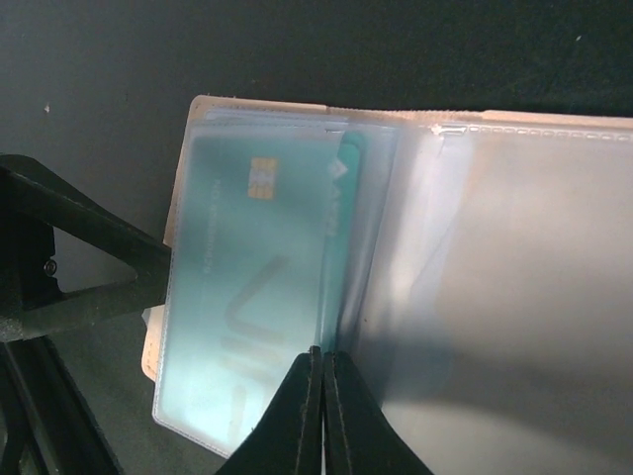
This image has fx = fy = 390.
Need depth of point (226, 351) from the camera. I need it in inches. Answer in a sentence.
From where the picture was taken, point (226, 351) is about 4.2 inches away.

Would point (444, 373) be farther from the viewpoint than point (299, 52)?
no

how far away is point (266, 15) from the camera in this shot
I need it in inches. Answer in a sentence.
Point (266, 15) has a depth from the camera of 4.9 inches.

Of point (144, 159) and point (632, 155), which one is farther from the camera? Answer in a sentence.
Seen from the camera, of point (632, 155) and point (144, 159) the further one is point (144, 159).

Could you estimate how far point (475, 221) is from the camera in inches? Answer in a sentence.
From the viewpoint of this photo, point (475, 221) is 3.2 inches away.

